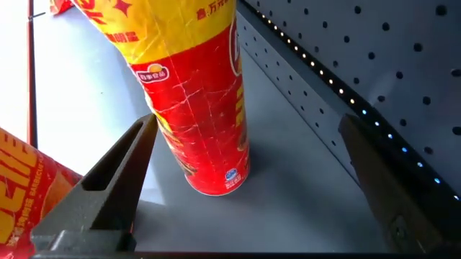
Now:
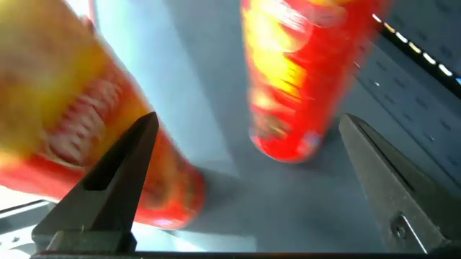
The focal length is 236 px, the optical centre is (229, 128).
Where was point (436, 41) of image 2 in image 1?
[346, 70]
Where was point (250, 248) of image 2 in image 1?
out of view
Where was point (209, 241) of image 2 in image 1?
out of view
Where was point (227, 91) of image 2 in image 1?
hidden
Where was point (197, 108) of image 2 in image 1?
hidden
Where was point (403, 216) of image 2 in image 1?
on the gripper
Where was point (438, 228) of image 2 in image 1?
on the gripper
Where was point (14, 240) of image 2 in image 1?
out of view
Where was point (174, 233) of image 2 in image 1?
out of view
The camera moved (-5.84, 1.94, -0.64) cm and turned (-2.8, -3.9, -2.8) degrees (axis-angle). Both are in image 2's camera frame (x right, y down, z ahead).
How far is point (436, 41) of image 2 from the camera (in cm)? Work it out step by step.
Match in image 1: (346, 70)
Lens distortion: small
Corrected for the turn = (346, 70) rotated by (2.8, 3.9, 2.8) degrees = (372, 62)
Shift in x = 372 - 436 = -64 px
Pixels from centre = 372 - 229 = 143 px
Depth = (focal length · move right - pixels from centre · move ahead) / shift = (236 · (-5.84) - 143 · (-0.64)) / (-64) = (-1378.24 - (-91.52)) / (-64) = -1286.72 / (-64) = 20.1 cm
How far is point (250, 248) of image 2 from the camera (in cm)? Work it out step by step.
Match in image 1: out of view, so can't triangulate
Depth ≈ 20.4 cm
